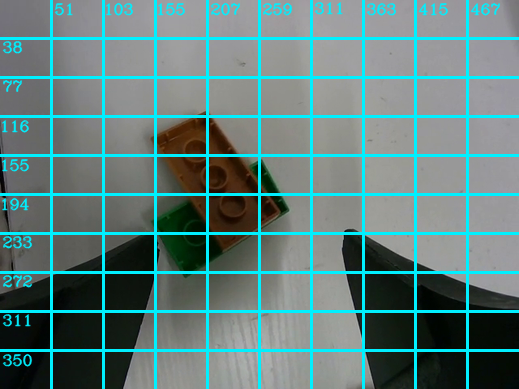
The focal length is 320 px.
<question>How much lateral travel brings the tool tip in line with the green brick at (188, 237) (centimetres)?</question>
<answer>Left: 2.9cm</answer>
